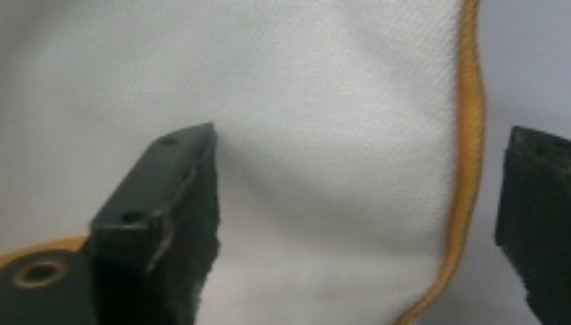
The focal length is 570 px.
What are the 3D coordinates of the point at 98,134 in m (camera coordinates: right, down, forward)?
(-0.035, -0.005, 0.108)

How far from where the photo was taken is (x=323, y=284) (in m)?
0.12

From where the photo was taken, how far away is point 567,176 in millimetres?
80

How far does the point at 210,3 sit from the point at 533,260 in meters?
0.07

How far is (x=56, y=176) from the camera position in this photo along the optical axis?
0.376 ft

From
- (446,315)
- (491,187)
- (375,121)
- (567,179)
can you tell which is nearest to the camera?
(567,179)

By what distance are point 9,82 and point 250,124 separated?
0.05m

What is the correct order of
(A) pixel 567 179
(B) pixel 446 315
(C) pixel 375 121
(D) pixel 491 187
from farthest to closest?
(D) pixel 491 187, (B) pixel 446 315, (C) pixel 375 121, (A) pixel 567 179

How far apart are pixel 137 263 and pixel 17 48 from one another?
0.07 m

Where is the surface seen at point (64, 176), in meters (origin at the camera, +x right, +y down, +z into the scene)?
(-0.044, 0.003, 0.115)

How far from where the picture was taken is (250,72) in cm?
11.7

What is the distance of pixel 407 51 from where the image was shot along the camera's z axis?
0.334 ft

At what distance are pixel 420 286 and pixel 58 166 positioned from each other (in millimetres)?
77

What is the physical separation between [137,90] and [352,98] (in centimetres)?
4.0

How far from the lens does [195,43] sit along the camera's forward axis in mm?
117

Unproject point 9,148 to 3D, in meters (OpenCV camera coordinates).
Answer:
(-0.050, -0.003, 0.104)

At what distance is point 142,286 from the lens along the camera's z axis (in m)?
0.07

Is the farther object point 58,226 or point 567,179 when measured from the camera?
point 58,226

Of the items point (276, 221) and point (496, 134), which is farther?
point (496, 134)

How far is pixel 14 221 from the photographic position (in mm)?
119

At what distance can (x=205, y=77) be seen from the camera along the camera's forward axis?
11.1 centimetres

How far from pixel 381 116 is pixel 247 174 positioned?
28 mm
